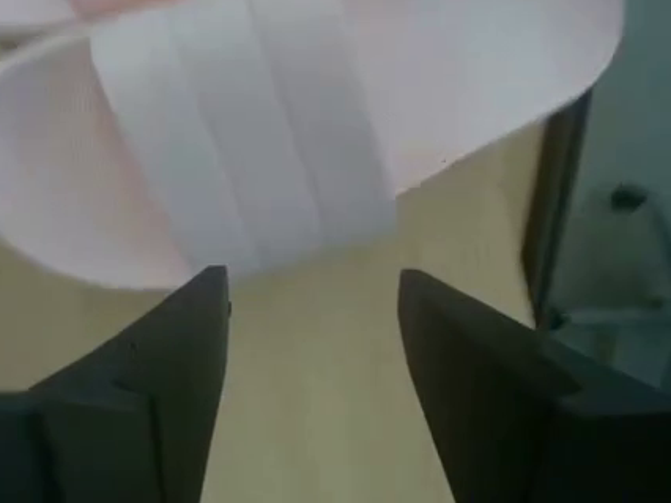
Input: To centre the pink slide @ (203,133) by trimming the frame, which side should I trim, right or left?
Output: right
Input: Scanning sideways across the image, starting from which edge, left or right, would the pink slide turn up later?
Output: right
